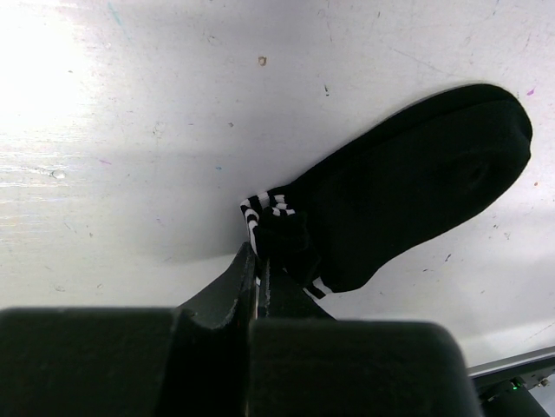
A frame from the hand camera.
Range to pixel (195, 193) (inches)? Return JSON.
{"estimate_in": 5.1}
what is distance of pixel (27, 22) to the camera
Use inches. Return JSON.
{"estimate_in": 3.3}
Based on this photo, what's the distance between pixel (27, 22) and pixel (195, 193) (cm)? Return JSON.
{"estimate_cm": 6.8}
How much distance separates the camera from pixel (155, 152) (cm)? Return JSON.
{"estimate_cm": 11.4}
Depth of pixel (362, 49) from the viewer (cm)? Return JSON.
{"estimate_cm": 11.3}
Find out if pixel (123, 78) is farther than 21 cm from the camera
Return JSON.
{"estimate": false}
